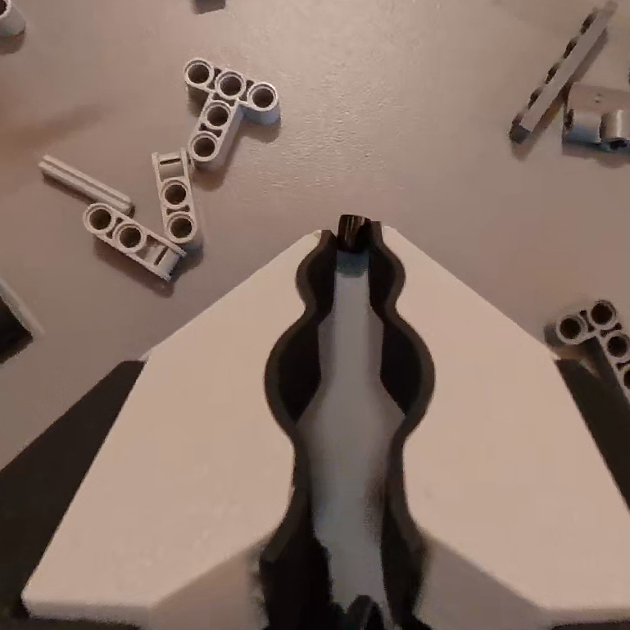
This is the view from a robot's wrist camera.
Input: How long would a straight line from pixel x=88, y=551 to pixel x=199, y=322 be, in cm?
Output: ~4.1 cm
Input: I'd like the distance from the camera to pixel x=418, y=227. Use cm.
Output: ~15.7 cm
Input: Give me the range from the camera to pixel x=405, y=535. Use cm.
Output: ~7.2 cm
